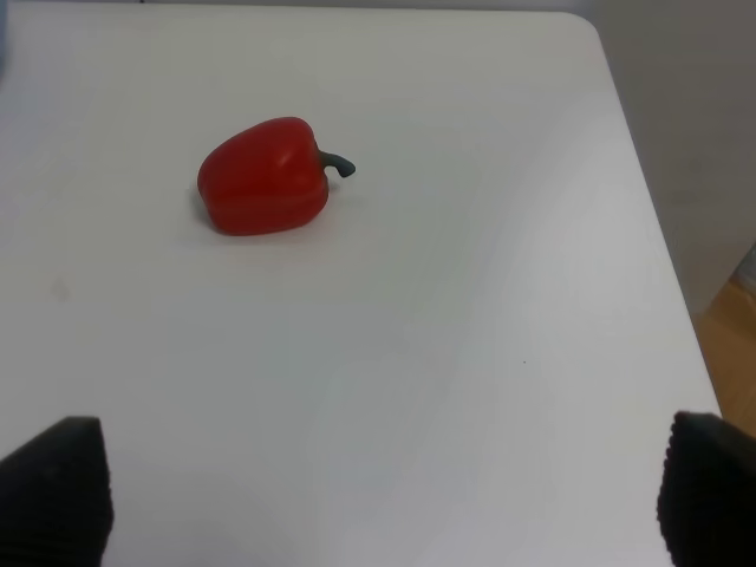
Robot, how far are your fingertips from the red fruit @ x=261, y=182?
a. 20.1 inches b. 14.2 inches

b

